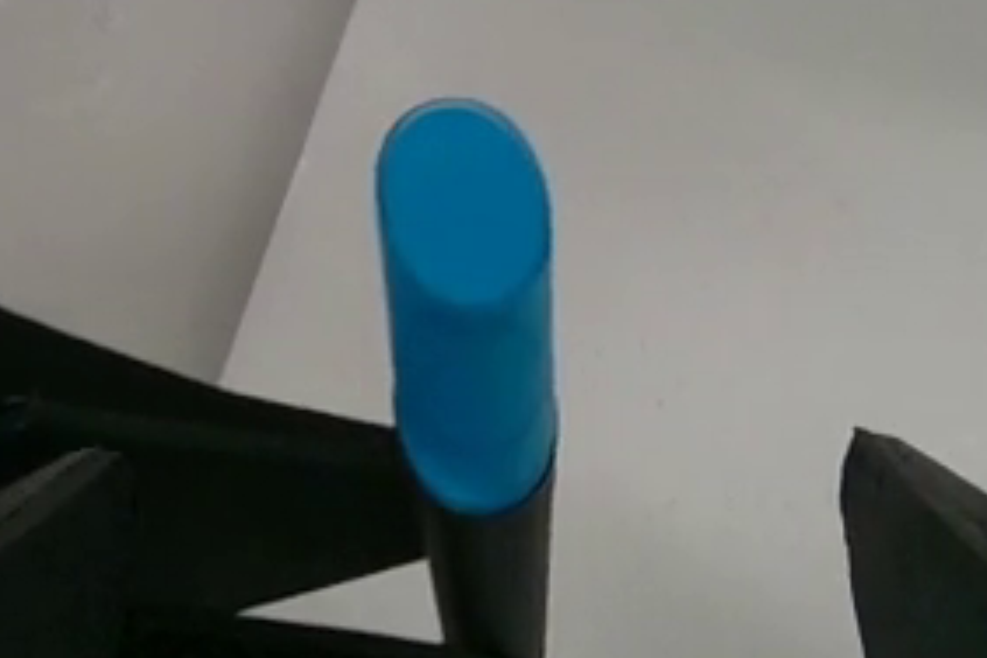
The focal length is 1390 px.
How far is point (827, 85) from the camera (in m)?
0.486
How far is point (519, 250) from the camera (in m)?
0.123
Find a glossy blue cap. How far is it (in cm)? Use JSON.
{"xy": [463, 197], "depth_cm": 12.5}
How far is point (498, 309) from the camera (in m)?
0.121
